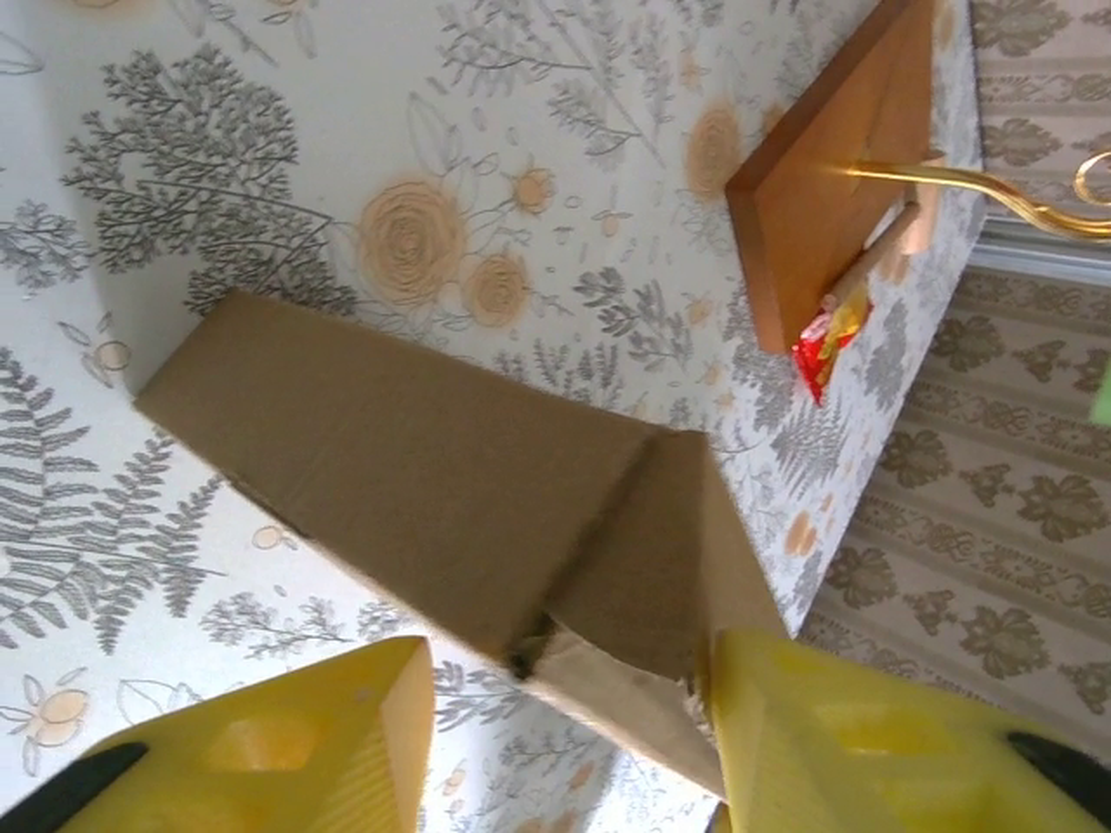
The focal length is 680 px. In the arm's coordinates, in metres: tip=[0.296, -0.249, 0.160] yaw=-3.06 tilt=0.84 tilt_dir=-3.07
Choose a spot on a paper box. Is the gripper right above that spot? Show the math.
Paper box: at (565, 533)
Spot straight below the gripper: (574, 665)
Gap right in the picture ≈ 0.007 m
Gap up in the picture ≈ 0.014 m
Picture right, in the arm's axes = (cos(yaw), sin(yaw)) = (cos(-3.06), sin(-3.06)) = (-0.997, -0.082)
Picture up, in the arm's axes = (-sin(yaw), cos(yaw)) = (0.082, -0.997)
Move = gap right × picture right + gap up × picture up = 0.007 × (-0.997, -0.082) + 0.014 × (0.082, -0.997) = (-0.006, -0.015) m
Goal = tip + move = (0.296, -0.249) + (-0.006, -0.015) = (0.290, -0.264) m
Distance to move = √((-0.006)² + (-0.015)²) = 0.016 m
Lined up (within 0.02 m)? 0.016 < 0.02, so yes
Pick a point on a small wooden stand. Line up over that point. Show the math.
Small wooden stand: at (804, 216)
Spot straight below the gripper: (574, 665)
Gap right in the picture ≈ 0.322 m
Gap up in the picture ≈ 0.004 m
Picture right, in the arm's axes = (cos(yaw), sin(yaw)) = (cos(-3.06), sin(-3.06)) = (-0.997, -0.082)
Picture up, in the arm's axes = (-sin(yaw), cos(yaw)) = (0.082, -0.997)
Move = gap right × picture right + gap up × picture up = 0.322 × (-0.997, -0.082) + 0.004 × (0.082, -0.997) = (-0.321, -0.030) m
Goal = tip + move = (0.296, -0.249) + (-0.321, -0.030) = (-0.025, -0.279) m
Distance to move = √((-0.321)² + (-0.030)²) = 0.322 m
Lined up before moving (within 0.02 m)? 0.322 ≥ 0.02, so no
